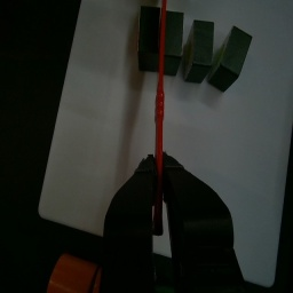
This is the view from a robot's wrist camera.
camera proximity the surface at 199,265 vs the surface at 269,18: The surface at 199,265.
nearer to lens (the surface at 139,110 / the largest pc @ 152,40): The largest pc @ 152,40.
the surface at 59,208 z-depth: 19cm.
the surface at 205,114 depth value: 20cm.
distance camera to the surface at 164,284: 18cm.
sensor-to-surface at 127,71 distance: 20cm.
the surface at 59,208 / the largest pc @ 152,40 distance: 16cm.
